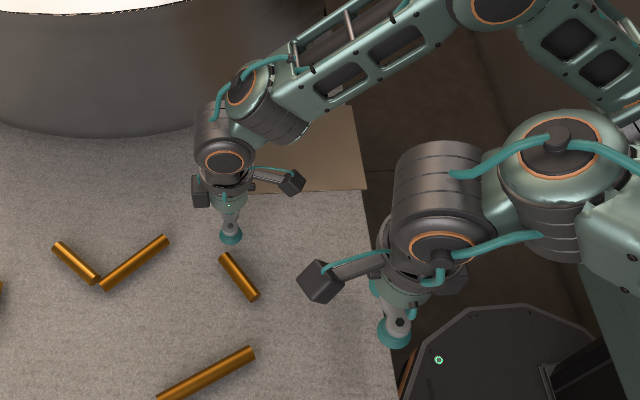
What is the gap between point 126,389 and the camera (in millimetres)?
725

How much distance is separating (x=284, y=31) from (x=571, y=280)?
118.5 centimetres

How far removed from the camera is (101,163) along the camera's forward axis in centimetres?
90.4

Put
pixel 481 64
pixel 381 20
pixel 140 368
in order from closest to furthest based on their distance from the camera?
pixel 381 20 < pixel 140 368 < pixel 481 64

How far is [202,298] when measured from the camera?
0.800 meters

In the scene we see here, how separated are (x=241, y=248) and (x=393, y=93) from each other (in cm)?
133.7

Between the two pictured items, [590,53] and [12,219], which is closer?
[590,53]

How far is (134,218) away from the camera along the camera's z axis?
85.7 cm

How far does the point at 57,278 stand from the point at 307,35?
49.7cm

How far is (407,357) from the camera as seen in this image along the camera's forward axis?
5.014 ft

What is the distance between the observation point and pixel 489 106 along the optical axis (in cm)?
205.6

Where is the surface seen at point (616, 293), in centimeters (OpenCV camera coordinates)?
(37.2, 11.7, 71.4)

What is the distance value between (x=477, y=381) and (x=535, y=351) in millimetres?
164

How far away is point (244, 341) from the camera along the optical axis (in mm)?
772

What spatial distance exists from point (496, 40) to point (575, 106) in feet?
1.842

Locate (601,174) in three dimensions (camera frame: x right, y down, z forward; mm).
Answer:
(152, -14, 307)

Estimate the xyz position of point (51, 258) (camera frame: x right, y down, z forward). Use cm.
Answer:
(-38.2, 8.3, 81.0)

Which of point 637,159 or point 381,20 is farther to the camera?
point 381,20

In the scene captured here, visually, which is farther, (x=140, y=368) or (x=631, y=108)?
(x=140, y=368)

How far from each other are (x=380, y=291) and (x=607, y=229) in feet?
0.710

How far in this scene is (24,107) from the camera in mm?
873

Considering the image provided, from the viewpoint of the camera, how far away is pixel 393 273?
42.5 centimetres

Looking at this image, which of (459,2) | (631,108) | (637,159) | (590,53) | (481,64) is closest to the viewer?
(637,159)
